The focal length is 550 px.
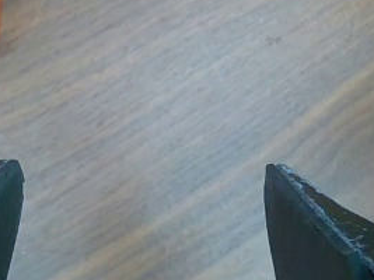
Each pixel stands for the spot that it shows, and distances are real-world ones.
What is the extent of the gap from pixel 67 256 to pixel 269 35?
0.167 meters

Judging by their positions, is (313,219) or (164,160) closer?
(313,219)

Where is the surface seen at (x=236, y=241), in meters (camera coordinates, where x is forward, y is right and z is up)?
(0.305, 0.026, -0.054)

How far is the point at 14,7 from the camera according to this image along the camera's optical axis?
298 mm

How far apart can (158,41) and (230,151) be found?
0.074 metres

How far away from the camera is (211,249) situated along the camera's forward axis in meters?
0.303

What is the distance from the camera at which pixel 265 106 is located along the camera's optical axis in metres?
0.313

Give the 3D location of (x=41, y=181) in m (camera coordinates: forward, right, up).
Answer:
(0.293, -0.078, -0.022)

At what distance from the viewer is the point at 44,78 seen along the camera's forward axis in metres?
0.297

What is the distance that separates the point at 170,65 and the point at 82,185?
0.270ft

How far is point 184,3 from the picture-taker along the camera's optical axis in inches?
12.24

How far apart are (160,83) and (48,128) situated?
66mm

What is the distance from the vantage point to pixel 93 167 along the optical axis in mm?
297

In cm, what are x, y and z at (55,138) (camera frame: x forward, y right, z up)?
(29.5, -7.1, 0.2)

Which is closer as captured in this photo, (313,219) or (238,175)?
(313,219)

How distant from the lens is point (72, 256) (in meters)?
0.292

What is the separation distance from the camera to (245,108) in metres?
0.311

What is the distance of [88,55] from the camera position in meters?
0.301

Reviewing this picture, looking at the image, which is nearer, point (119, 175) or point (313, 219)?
point (313, 219)

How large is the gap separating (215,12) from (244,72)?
3.9 centimetres

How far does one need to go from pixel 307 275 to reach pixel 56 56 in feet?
0.734
